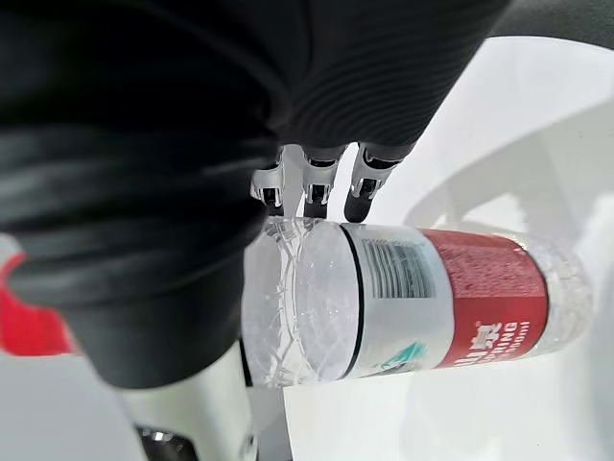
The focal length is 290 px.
> what is distance of point (156, 400) to the camera
~6.5 cm
> Can you tell me whether point (243, 396) or point (405, 313) is closer to the camera?
Point (243, 396)
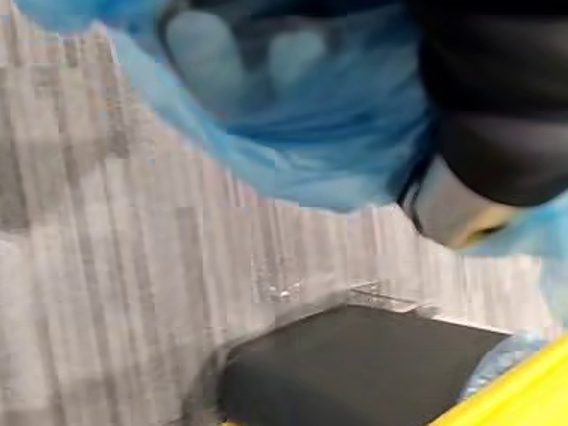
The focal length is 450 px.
> what is distance of point (135, 198) to the camera
~62.6 cm
> Can you tell me whether point (489, 108) or point (84, 134) is closer to the camera?
Point (489, 108)
